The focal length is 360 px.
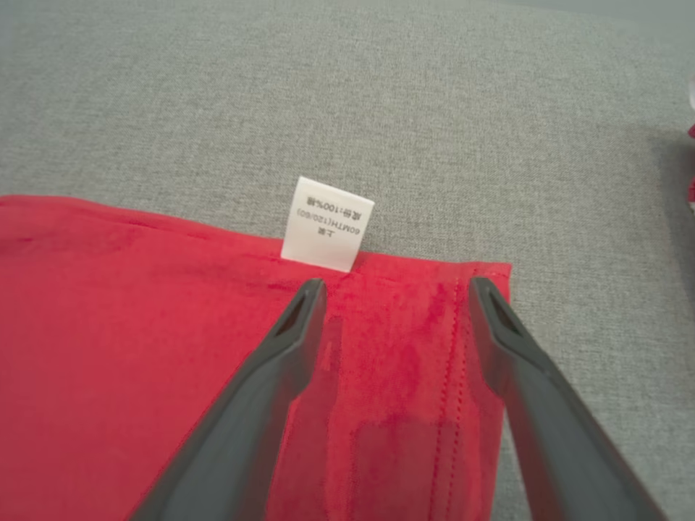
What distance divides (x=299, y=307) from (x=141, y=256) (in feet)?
0.268

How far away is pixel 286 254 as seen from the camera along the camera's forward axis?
0.440 ft

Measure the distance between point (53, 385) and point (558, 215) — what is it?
0.677 feet

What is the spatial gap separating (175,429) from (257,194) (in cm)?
9.3

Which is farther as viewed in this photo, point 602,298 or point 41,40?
point 41,40

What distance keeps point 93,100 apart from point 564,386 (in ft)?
0.763

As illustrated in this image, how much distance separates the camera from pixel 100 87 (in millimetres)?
191

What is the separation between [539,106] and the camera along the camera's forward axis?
0.599ft

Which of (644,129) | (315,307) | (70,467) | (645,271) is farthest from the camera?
(644,129)

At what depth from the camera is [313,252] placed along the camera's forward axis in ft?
0.434

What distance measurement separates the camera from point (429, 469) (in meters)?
0.107

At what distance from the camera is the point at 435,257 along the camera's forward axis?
144 mm

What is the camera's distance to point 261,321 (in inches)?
5.22

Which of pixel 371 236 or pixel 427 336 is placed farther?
pixel 371 236

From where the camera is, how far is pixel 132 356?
130mm

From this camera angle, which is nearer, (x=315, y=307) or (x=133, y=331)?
(x=315, y=307)

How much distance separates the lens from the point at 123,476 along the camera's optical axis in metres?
0.115

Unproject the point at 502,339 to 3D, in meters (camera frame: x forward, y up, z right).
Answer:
(0.080, -0.018, 0.036)

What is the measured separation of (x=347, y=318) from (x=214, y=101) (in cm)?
13.1

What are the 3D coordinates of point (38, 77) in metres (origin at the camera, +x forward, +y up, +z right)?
(0.197, 0.098, -0.165)

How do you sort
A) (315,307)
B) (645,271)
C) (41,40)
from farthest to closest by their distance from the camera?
(41,40), (645,271), (315,307)

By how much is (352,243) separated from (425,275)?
33 mm

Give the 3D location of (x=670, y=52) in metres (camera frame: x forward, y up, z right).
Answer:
(0.213, 0.142, 0.218)
